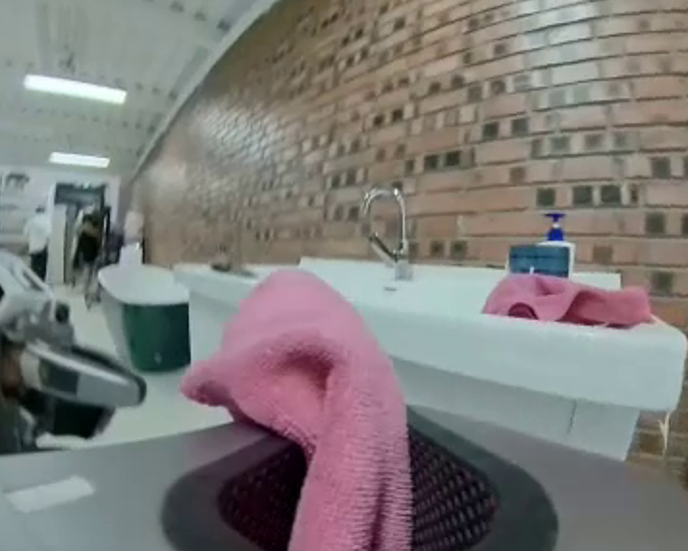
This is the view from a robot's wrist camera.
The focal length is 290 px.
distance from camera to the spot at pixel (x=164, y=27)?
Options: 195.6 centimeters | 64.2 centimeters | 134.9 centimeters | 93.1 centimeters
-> 195.6 centimeters
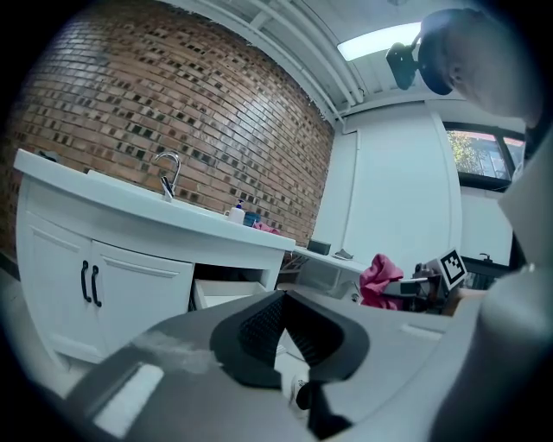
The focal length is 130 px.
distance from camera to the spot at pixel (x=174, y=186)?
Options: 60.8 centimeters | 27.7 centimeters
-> 60.8 centimeters
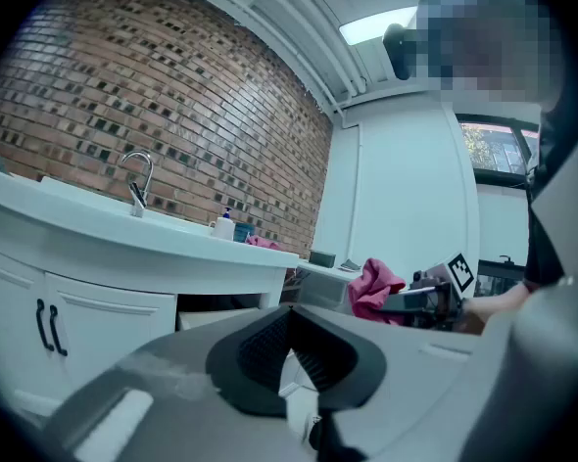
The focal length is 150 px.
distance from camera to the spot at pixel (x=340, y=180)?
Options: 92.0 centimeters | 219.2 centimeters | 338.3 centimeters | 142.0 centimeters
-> 142.0 centimeters
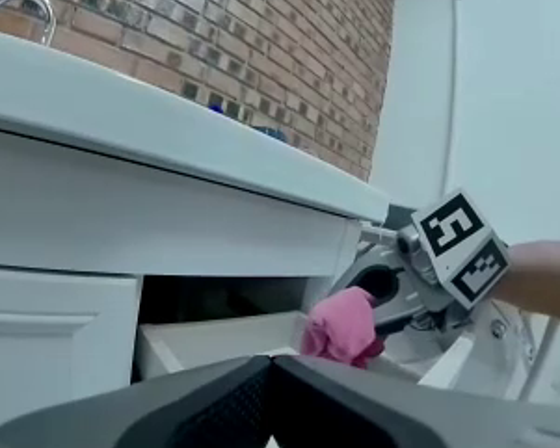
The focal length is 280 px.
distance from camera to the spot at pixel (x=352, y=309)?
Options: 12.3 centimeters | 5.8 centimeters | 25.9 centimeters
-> 25.9 centimeters
